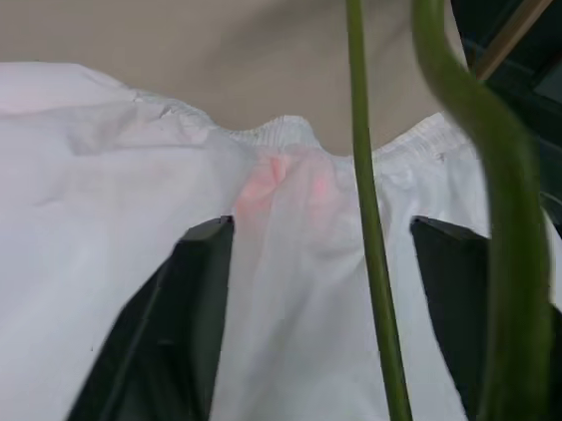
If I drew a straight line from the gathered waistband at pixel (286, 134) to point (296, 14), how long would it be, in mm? Around 160 mm
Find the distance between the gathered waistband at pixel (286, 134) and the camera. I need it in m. Around 0.201 m
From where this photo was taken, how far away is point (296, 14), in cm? Around 31.1 cm
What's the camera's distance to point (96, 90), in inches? Around 7.0 in
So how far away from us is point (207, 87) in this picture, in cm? Around 25.6 cm
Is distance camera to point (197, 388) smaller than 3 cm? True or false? False
